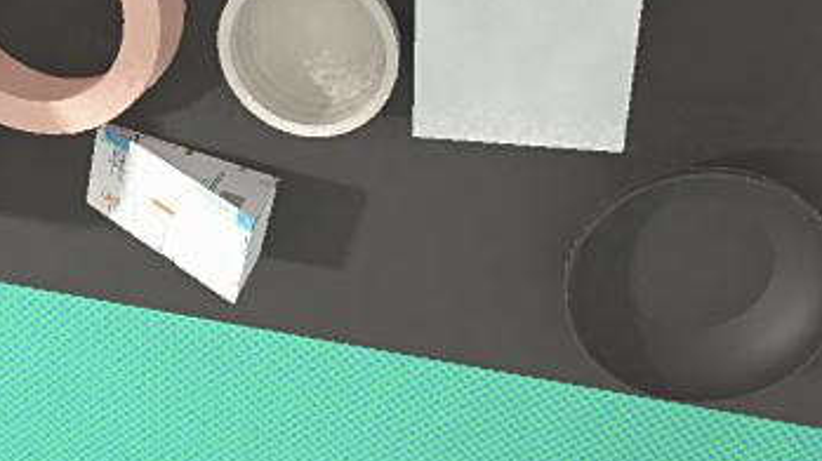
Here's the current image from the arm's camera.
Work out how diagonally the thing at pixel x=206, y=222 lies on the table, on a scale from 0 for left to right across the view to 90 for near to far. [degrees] 16°
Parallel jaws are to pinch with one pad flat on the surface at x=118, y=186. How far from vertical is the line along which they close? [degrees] 24°
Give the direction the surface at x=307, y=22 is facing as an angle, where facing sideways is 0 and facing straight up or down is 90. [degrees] 90°
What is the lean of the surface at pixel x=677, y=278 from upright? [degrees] 90°
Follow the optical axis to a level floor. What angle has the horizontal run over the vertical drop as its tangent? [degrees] 31°
